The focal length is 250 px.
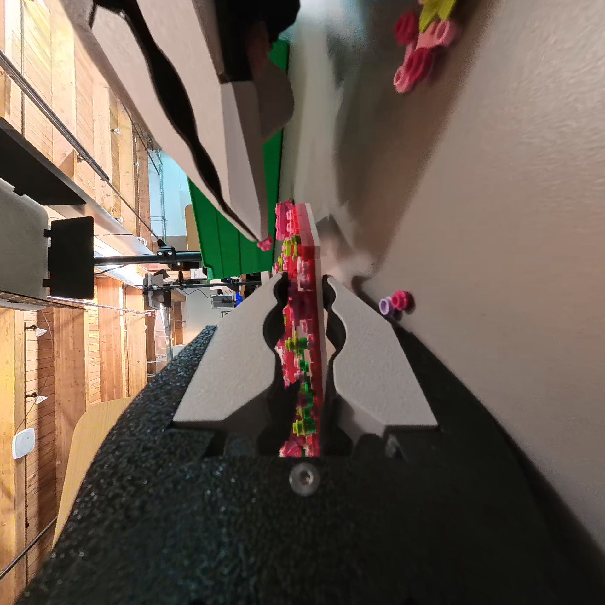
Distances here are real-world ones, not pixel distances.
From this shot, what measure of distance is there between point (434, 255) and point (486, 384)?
40 millimetres

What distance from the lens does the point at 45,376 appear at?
11.527 feet

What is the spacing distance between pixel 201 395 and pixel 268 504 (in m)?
0.03

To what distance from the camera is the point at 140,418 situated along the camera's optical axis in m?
0.06

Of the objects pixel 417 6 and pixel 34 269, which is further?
pixel 34 269

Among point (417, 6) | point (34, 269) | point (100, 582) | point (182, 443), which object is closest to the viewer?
point (100, 582)

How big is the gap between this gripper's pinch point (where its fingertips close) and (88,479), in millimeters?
121

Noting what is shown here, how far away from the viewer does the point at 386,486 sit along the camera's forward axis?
4.9cm

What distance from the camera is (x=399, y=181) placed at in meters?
0.10

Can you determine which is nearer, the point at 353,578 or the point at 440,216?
the point at 353,578

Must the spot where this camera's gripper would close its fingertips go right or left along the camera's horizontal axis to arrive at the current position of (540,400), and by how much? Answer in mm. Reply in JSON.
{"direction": "right", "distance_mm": 51}

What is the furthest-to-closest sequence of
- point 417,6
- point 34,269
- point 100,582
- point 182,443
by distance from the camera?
point 34,269 > point 417,6 > point 182,443 > point 100,582

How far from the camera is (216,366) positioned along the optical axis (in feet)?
0.26

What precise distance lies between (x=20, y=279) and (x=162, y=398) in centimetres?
58.3

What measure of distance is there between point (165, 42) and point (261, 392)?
0.12 m

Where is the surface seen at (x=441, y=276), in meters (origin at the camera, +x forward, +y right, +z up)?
(0.079, 0.043, 0.008)

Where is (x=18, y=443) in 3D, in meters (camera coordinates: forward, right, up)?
(2.552, -2.853, -1.418)

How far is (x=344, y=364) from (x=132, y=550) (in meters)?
0.06

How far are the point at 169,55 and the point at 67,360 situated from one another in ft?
16.71

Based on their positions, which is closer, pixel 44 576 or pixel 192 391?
pixel 44 576

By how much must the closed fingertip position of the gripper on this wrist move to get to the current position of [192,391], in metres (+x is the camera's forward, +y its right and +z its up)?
(-0.082, -0.031, -0.040)

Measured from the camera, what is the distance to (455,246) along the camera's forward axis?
73 mm

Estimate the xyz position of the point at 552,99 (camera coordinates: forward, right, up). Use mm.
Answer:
(49, 49, 40)

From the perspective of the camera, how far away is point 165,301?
1619mm

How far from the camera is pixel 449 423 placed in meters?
0.06

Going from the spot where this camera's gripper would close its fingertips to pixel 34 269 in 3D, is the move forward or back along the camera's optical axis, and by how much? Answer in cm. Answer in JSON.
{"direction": "forward", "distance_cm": 31.3}

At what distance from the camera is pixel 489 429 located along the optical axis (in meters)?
0.06
